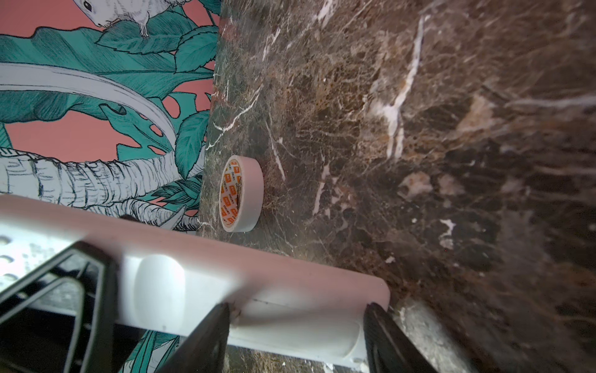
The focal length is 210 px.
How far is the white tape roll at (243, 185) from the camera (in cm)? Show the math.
True size ≈ 8.2 cm
Opposite edges: (238, 231), (244, 157)
Apparent size = sqrt((244 - 238)^2 + (231 - 157)^2) = 74 px
Depth = focal length * true size / apparent size = 210 * 8.2 / 74 = 23.3 cm
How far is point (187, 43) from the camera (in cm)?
50.5
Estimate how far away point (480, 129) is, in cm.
8.8
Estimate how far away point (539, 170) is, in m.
0.074
